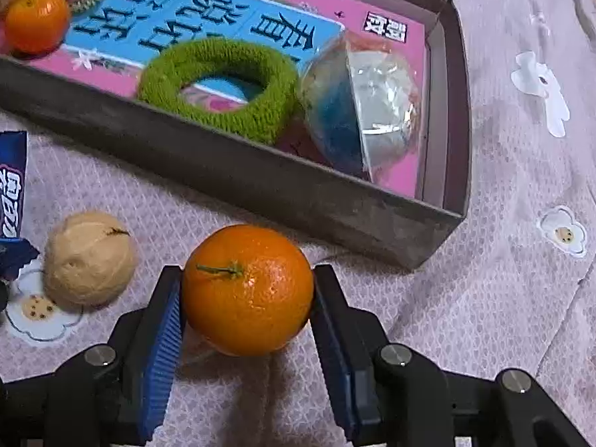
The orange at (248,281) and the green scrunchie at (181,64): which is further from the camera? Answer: the green scrunchie
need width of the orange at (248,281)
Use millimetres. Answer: 35 mm
